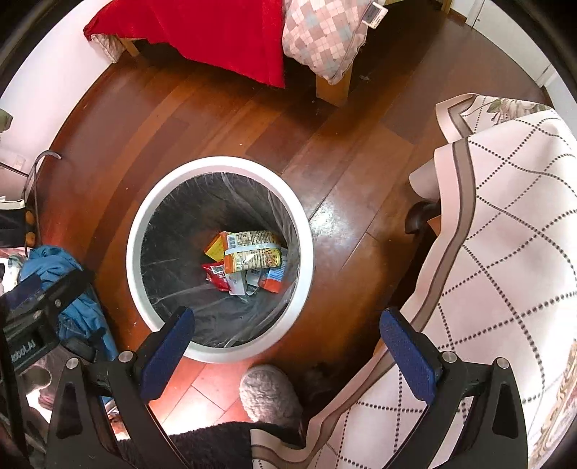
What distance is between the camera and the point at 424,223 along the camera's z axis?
16.84 inches

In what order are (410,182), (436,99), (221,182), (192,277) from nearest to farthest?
(221,182) < (192,277) < (410,182) < (436,99)

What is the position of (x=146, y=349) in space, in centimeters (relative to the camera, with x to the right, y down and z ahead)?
(-5.3, 3.9, 6.5)

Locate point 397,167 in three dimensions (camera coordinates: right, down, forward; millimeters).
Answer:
(278, -197, 488)

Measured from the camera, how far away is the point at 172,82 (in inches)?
24.10

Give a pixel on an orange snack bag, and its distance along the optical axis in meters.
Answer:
(252,251), 0.387 meters

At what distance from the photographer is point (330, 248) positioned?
48.0 centimetres

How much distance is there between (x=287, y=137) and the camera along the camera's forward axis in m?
0.524

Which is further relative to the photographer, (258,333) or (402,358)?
(258,333)

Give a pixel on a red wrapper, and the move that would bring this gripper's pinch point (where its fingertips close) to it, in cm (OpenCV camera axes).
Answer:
(216, 276), offset (-13.8, 2.3, 28.4)

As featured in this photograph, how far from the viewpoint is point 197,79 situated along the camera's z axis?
59.6cm

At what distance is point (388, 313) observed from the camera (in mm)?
96

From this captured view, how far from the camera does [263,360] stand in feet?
1.511

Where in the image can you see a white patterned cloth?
[505,253]

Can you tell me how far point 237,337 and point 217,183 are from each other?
199 millimetres

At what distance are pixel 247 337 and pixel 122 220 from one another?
590mm

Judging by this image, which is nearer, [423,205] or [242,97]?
[423,205]

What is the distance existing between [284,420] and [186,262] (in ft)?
1.202

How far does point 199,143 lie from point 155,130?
22.2 centimetres

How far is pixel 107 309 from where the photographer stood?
20.31 inches
